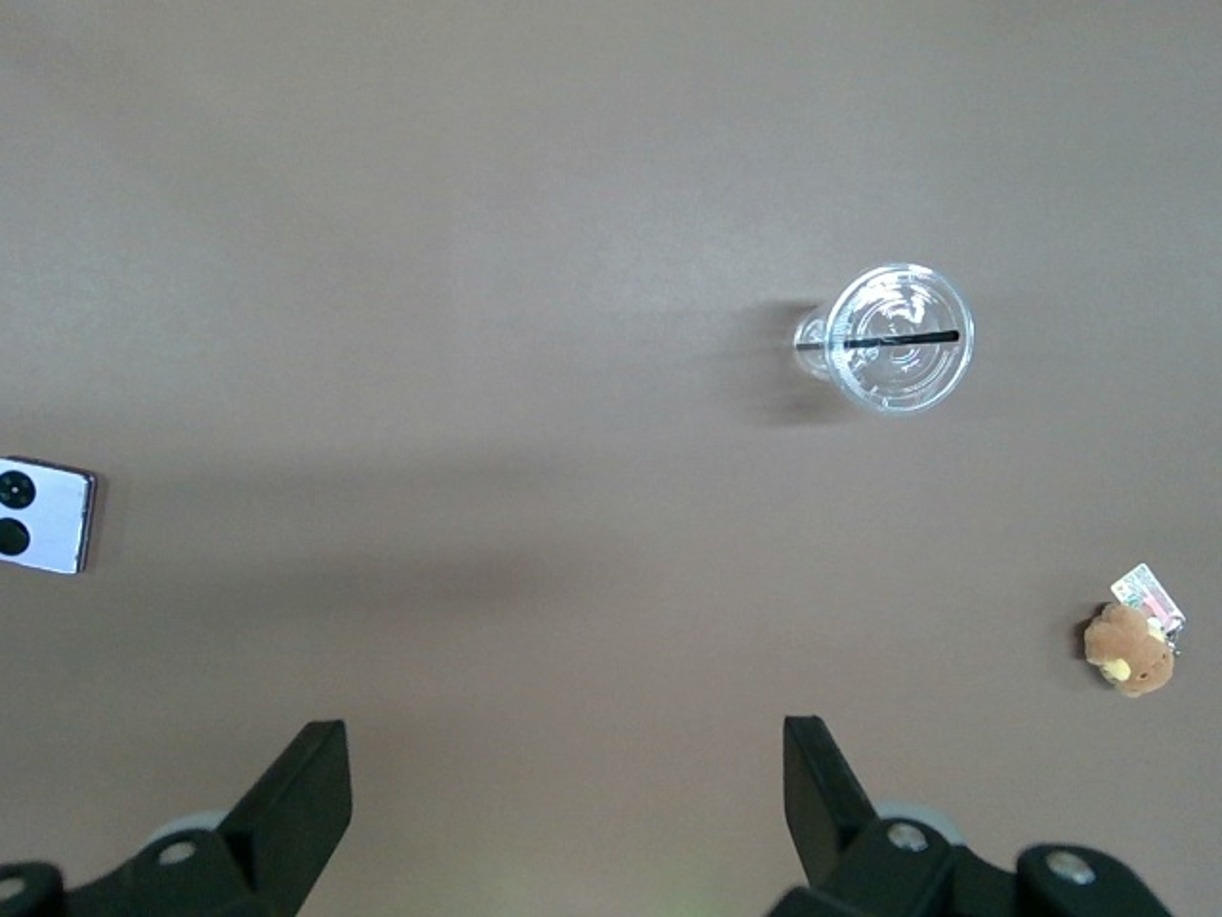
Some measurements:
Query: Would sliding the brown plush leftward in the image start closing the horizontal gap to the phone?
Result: yes
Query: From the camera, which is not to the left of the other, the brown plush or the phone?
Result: the brown plush
